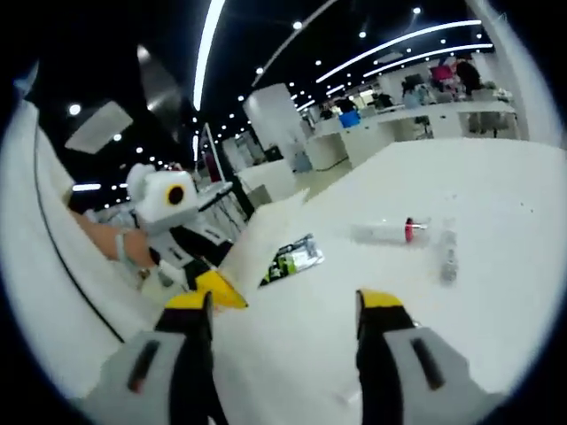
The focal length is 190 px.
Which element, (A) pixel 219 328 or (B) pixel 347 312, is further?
(A) pixel 219 328

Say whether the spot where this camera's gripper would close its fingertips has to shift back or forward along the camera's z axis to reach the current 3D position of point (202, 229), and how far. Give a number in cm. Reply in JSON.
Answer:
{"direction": "forward", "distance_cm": 8.8}

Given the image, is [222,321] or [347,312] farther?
[222,321]

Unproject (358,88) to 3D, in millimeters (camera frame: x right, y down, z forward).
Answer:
(2326, -3844, 4622)

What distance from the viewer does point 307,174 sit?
4.002m

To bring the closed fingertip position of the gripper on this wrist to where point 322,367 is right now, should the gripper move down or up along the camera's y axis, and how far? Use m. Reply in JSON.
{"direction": "down", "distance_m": 0.143}

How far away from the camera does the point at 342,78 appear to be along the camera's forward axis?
14.822 feet

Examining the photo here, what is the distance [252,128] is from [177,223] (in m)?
5.235

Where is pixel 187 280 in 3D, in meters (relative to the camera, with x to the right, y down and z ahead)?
(-0.091, 0.066, 0.148)

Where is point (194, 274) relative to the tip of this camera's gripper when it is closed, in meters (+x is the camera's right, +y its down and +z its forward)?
(-0.096, 0.006, 0.025)

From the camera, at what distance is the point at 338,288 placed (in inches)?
11.09

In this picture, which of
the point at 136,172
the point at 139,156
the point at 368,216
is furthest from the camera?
the point at 139,156

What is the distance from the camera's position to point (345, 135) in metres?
2.630

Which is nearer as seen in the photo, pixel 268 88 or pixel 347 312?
pixel 347 312

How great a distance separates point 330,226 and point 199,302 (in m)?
0.414

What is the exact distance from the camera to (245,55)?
2474 millimetres

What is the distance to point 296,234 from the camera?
1.684 feet

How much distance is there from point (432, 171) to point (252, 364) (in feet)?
2.179

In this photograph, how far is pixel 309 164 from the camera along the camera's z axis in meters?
4.102

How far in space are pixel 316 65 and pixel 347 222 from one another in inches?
205.66

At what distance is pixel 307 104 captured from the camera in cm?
481.4

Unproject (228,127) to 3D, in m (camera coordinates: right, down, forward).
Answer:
(-1.660, -2.442, 4.880)

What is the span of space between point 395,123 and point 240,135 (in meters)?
3.995

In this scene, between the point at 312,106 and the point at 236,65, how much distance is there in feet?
9.132

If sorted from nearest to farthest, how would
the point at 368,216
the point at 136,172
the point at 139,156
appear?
the point at 136,172, the point at 368,216, the point at 139,156

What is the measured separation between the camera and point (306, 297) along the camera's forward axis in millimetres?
296

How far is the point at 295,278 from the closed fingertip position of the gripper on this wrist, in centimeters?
24.0
